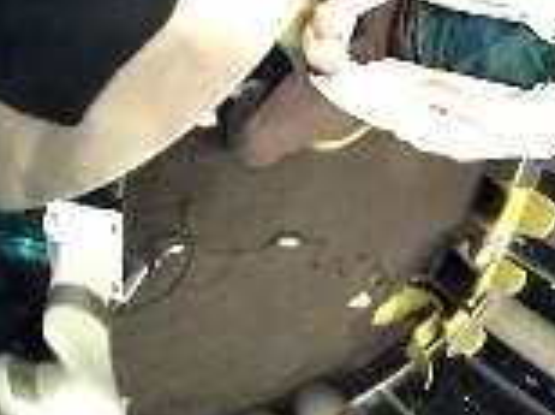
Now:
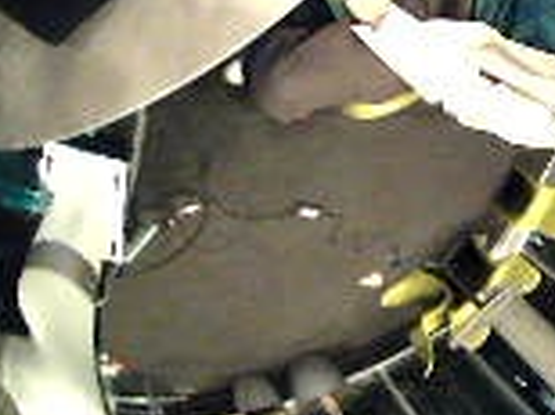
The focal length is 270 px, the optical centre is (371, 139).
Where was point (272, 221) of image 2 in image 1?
[256, 254]
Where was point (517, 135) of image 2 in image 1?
[469, 155]
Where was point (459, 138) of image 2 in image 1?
[424, 158]
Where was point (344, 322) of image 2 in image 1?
[340, 345]
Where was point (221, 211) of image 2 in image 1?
[206, 248]
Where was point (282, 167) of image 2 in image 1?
[259, 202]
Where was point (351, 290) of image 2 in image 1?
[342, 312]
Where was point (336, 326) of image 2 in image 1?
[333, 350]
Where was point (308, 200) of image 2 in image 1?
[287, 230]
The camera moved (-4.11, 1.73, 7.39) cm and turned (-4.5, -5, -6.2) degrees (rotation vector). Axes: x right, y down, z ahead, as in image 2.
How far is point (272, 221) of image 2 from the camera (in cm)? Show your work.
Same point in image 1: (256, 254)
Lens distortion: too large to triangulate
Depth ~ 130.6 cm
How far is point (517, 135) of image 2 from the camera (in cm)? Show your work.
Same point in image 1: (469, 155)
Lens distortion: too large to triangulate
Depth ~ 55.4 cm
